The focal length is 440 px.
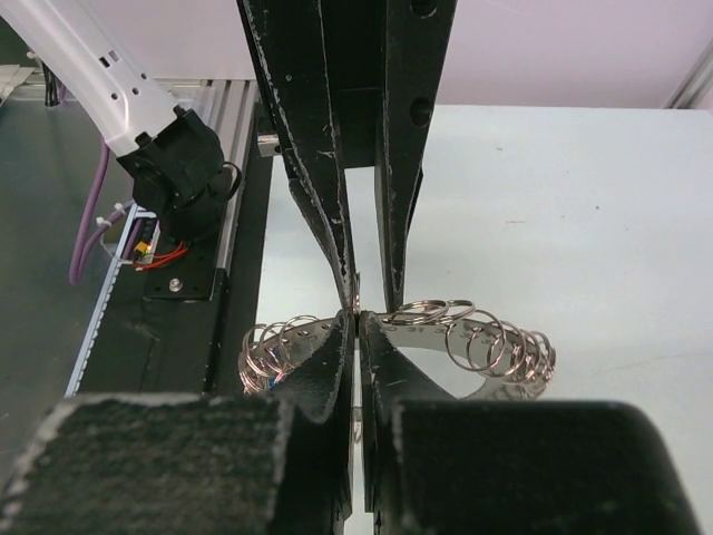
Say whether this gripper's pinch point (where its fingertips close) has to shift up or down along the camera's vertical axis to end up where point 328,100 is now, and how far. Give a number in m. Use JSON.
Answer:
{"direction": "up", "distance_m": 0.073}

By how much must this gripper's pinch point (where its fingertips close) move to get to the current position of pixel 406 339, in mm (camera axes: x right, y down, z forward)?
(19, 10, 21)

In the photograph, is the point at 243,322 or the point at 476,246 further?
the point at 476,246

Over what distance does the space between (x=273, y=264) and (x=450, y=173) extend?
27.3 centimetres

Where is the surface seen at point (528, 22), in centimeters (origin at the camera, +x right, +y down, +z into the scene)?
(24.3, -36.0, 62.7)

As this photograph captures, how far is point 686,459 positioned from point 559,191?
0.34 meters

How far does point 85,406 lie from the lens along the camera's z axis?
0.03 metres

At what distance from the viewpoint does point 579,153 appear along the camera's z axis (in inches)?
24.83

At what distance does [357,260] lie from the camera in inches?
19.79

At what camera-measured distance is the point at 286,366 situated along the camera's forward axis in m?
0.17

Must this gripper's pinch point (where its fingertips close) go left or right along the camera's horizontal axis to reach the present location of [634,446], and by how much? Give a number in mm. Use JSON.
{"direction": "right", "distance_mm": 21}

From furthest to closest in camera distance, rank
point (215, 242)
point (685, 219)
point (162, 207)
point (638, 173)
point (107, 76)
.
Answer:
point (638, 173) → point (685, 219) → point (215, 242) → point (162, 207) → point (107, 76)

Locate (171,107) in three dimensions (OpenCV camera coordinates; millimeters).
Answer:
(-176, -150, 398)

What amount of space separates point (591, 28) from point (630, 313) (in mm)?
436

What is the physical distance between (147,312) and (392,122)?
39.4 cm

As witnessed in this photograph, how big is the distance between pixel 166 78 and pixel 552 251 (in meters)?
0.64

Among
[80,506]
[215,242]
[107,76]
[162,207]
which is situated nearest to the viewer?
[80,506]

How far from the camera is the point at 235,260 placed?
1.661ft

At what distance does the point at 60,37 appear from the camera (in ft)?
1.10

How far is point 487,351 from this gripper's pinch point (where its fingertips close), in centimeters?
6.1

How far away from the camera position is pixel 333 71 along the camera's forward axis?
0.484 ft

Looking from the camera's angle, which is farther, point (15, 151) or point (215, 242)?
point (15, 151)

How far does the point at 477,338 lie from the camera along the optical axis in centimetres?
17.2

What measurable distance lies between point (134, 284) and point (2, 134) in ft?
1.18

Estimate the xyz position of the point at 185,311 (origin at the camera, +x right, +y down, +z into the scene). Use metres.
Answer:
(-0.184, 0.043, 0.453)

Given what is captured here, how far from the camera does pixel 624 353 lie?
0.45 meters

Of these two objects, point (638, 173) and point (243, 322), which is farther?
point (638, 173)
